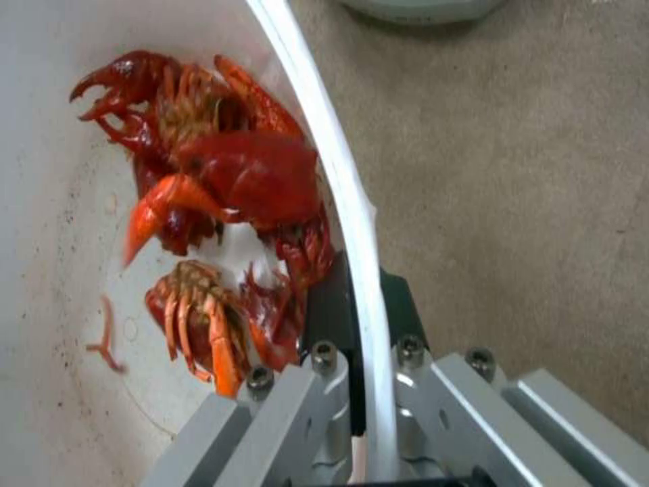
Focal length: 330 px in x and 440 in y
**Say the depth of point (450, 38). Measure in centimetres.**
approximately 69cm

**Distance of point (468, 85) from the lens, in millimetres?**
approximately 680mm

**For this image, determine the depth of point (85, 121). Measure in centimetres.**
approximately 17cm

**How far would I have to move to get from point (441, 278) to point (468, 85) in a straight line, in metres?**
approximately 0.31m

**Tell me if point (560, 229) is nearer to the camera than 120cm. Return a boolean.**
true

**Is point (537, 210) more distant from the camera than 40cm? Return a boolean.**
true

